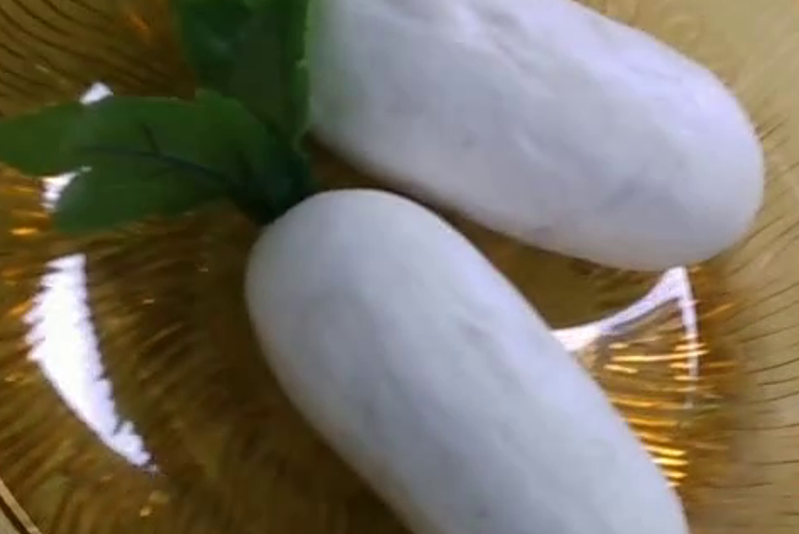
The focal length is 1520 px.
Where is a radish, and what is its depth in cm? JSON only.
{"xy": [501, 100], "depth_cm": 33.3}
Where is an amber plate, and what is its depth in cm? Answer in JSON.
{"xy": [156, 468], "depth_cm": 33.5}
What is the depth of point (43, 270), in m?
0.332
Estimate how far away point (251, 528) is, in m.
0.342
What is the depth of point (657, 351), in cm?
39.2
